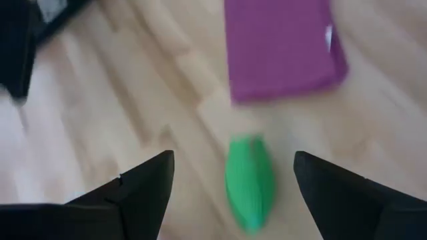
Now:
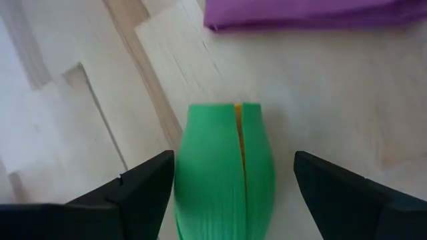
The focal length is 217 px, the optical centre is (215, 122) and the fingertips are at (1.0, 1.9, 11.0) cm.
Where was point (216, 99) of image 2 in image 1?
[244, 136]
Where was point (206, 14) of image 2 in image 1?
[232, 93]
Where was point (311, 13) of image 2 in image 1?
[286, 84]
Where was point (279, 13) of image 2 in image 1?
[270, 87]
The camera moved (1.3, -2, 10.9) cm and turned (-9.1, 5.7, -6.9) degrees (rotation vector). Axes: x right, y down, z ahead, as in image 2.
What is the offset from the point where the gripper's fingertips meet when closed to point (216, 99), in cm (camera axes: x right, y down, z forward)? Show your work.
Same point in image 1: (244, 136)
Lens distortion: small
Corrected for the turn = (244, 136) rotated by (9.1, -5.7, 6.9) degrees = (222, 104)
Parallax in x = 222 - 216 = 6 px, too small to triangulate
Depth ≈ 13.5 cm
Right of the camera = (x - centre x) × depth / focal length = (216 - 215) × 13.5 / 217 = 0.1 cm
Down from the camera = (y - centre y) × depth / focal length = (99 - 122) × 13.5 / 217 = -1.4 cm
From the fingertips = (right, down, depth) - fingertips = (0.1, -1.4, 13.5) - (1.0, 1.9, 11.0) = (-0.9, -3.3, 2.5) cm
If I closed now, would that point be between the fingertips? no
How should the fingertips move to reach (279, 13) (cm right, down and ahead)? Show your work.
Same point in image 1: (270, 87)
Lens distortion: too large to triangulate
Depth ≈ 11.6 cm
Right of the camera = (x - centre x) × depth / focal length = (279 - 215) × 11.6 / 217 = 3.4 cm
Down from the camera = (y - centre y) × depth / focal length = (13 - 122) × 11.6 / 217 = -5.8 cm
From the fingertips = (right, down, depth) - fingertips = (3.4, -5.8, 11.6) - (1.0, 1.9, 11.0) = (2.4, -7.7, 0.6) cm
If I closed now, would that point be between the fingertips? no
